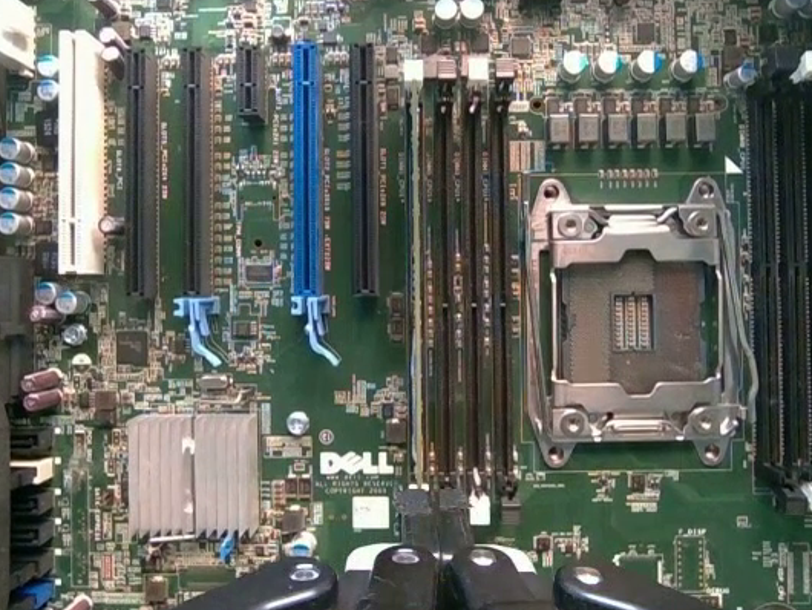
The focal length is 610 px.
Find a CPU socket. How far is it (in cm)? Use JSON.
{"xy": [638, 341], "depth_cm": 21.9}
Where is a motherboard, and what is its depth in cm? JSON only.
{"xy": [481, 206], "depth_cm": 22.1}
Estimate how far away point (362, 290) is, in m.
0.214
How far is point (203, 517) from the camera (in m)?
0.214
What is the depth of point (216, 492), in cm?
21.6
